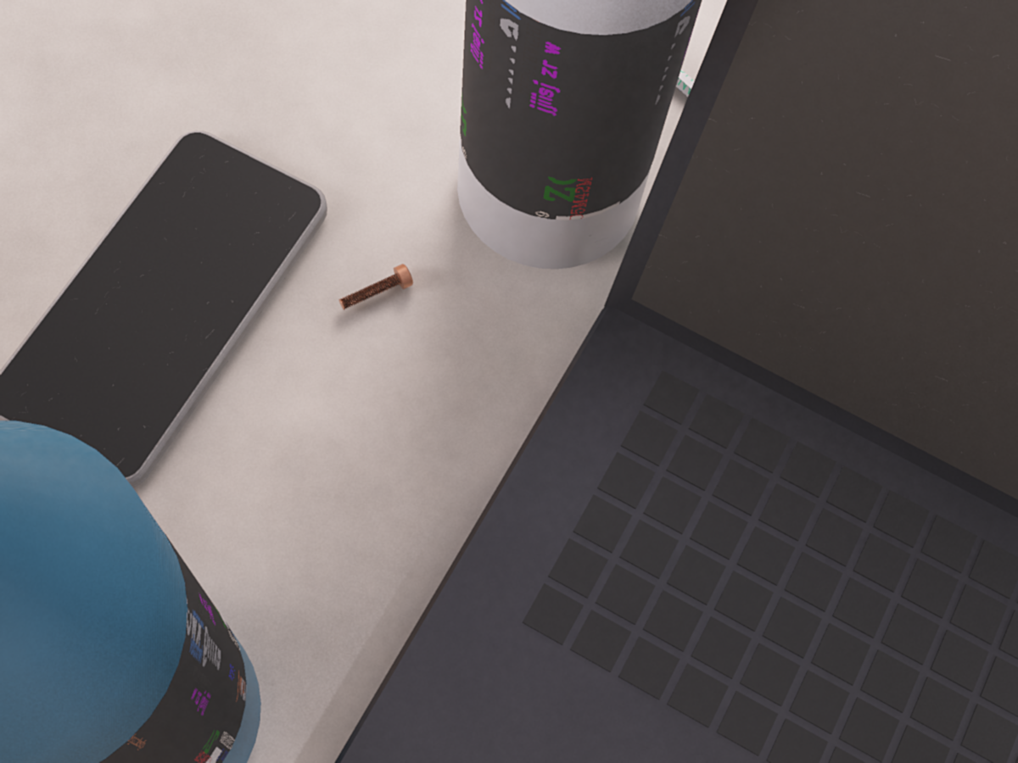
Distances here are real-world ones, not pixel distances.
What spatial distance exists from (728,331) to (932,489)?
0.315ft

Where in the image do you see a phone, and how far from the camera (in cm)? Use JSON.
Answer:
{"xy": [162, 302], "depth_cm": 49.3}

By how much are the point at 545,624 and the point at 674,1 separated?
213 mm

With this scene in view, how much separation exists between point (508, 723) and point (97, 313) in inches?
8.58

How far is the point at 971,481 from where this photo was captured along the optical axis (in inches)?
18.69

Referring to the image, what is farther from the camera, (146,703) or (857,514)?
(857,514)

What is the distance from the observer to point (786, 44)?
0.39 meters

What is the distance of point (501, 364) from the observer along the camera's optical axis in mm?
500

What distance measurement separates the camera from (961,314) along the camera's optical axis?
427 millimetres

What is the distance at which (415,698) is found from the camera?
17.24 inches

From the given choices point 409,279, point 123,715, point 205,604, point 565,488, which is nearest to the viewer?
point 123,715

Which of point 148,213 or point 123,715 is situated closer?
point 123,715

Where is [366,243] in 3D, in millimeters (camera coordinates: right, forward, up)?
(-58, 517, 55)

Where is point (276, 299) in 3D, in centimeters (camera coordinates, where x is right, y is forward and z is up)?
(-9.2, 50.5, 3.2)

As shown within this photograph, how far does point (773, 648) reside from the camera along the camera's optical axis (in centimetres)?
45.2

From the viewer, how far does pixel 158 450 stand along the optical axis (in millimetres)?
471

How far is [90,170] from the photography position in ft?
1.71

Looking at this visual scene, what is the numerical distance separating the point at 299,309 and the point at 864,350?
214 millimetres
